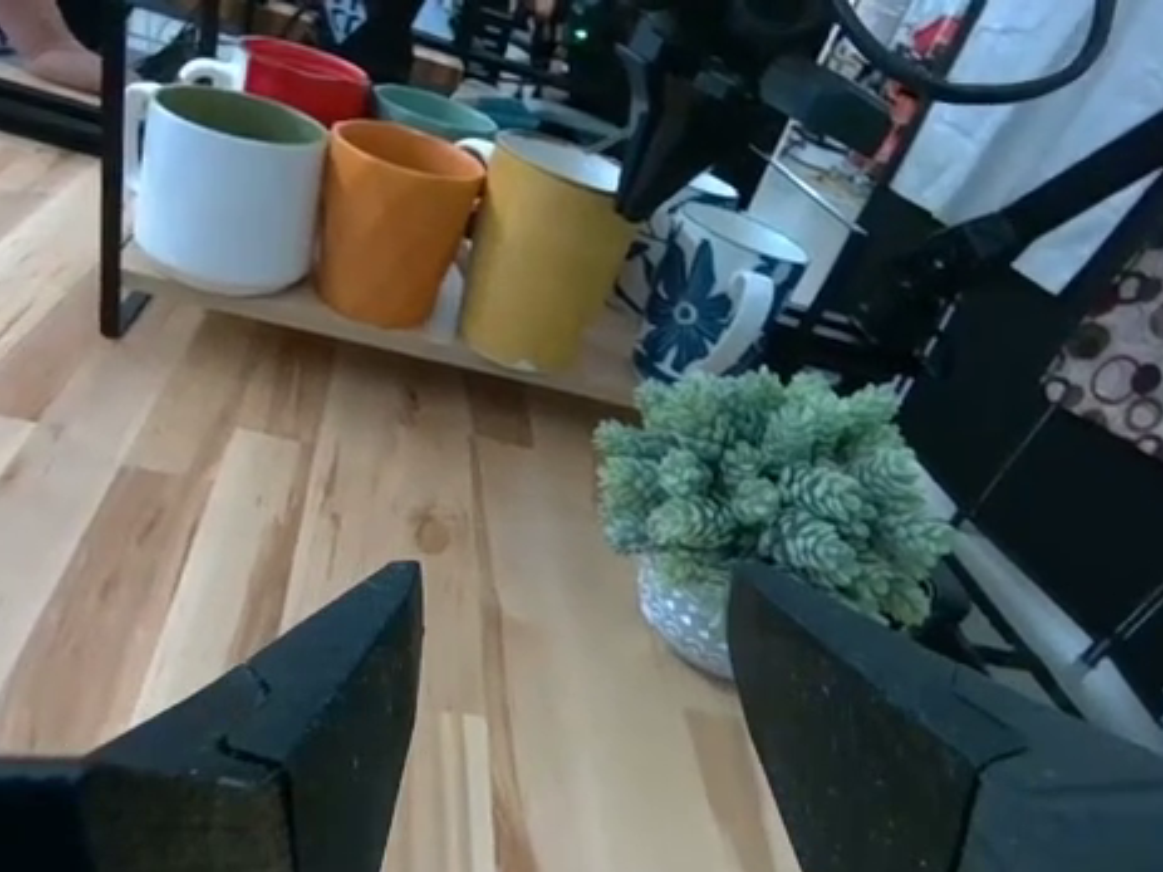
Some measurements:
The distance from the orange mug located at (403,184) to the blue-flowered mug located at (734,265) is 19 cm.
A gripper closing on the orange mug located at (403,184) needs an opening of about 8 cm.
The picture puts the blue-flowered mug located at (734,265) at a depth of 47 cm.
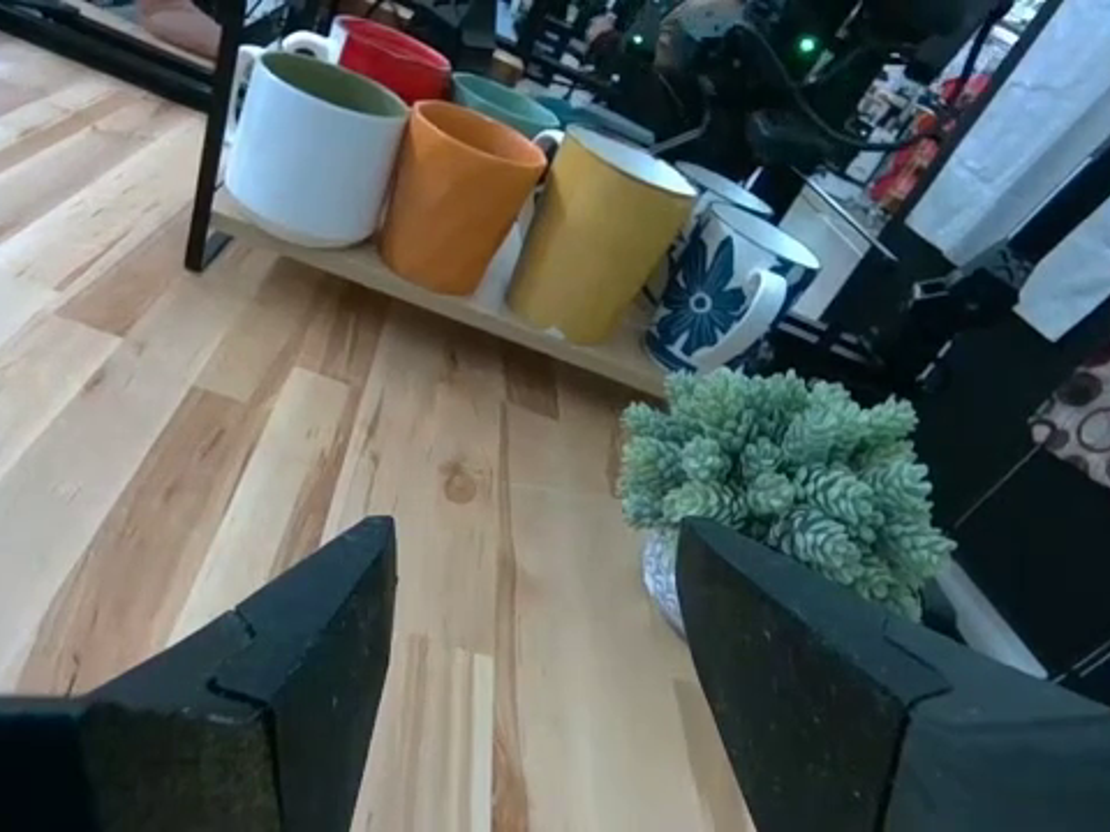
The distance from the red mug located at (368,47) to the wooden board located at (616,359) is 28 cm.
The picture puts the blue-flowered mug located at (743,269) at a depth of 47 cm.
